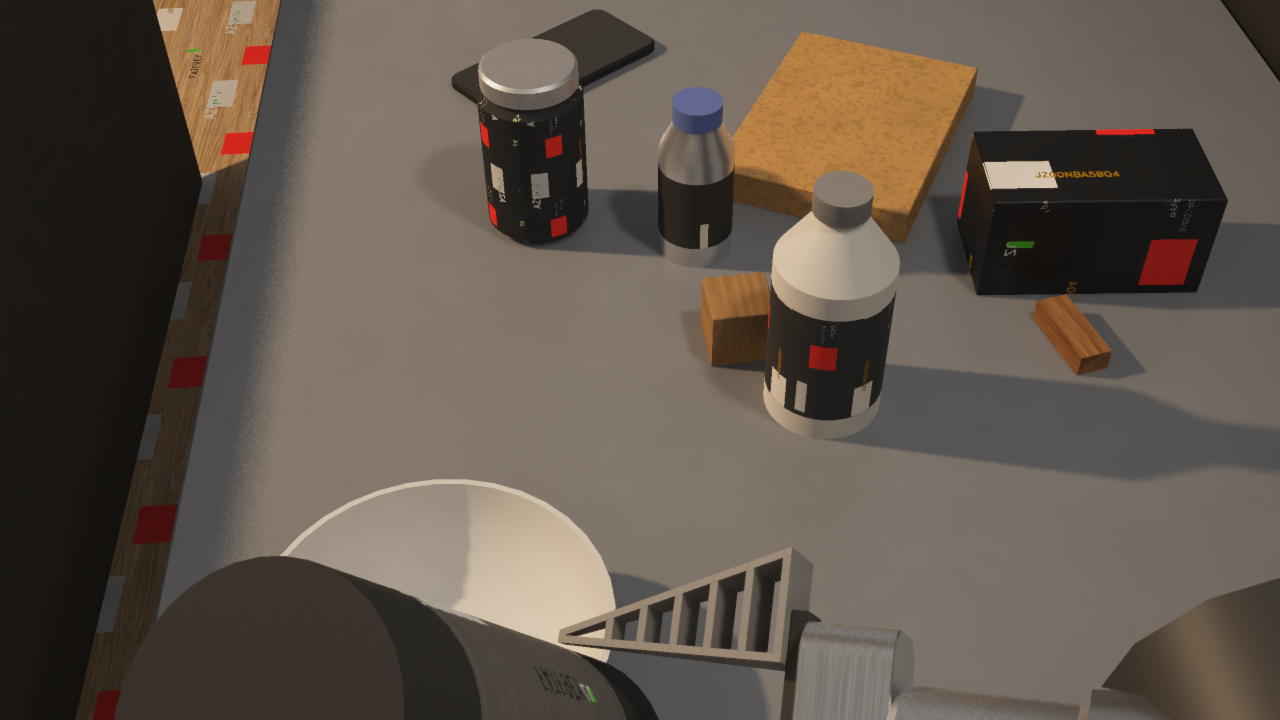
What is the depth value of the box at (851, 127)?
0.967 m

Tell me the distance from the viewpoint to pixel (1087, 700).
0.671 m

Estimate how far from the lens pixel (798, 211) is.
0.932 m

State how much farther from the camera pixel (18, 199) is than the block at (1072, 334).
0.468 m

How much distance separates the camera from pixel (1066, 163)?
0.855 m

